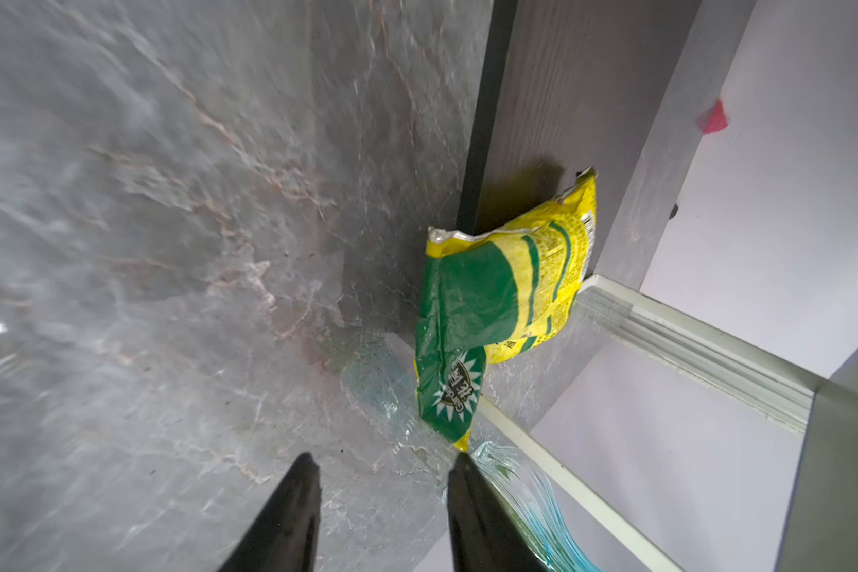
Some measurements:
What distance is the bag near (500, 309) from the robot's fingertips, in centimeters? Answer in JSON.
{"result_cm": 8.3}
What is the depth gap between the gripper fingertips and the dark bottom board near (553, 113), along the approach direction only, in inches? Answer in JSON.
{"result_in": 5.2}
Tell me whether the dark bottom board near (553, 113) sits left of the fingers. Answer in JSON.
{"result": false}
